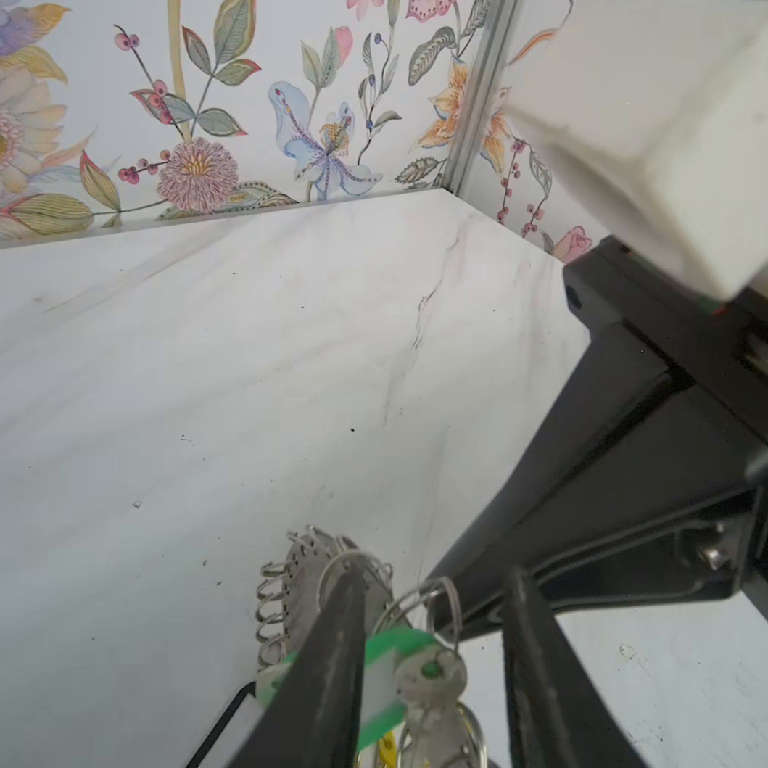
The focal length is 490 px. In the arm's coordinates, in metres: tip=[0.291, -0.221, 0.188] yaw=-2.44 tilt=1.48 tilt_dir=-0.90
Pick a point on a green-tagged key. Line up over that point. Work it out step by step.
Green-tagged key: at (428, 674)
Where the gripper would land: (430, 603)
Offset right in the image: about 0.006 m
Offset up in the image: about 0.000 m
Image right, in the arm's axes = (cos(yaw), sin(yaw)) = (cos(-2.44), sin(-2.44)) = (-0.764, -0.645)
Image up, in the arm's axes = (-sin(yaw), cos(yaw)) = (0.645, -0.764)
Move = offset right * image right + offset up * image up = 0.006 * (-0.764, -0.645) + 0.000 * (0.645, -0.764) = (-0.005, -0.004) m
Target = tip + move = (0.291, -0.221) + (-0.005, -0.004) = (0.286, -0.225) m
Length of the move = sqrt((-0.005)^2 + (-0.004)^2) = 0.006 m
Lined up before the move (within 0.02 m)? 0.006 < 0.02, so yes
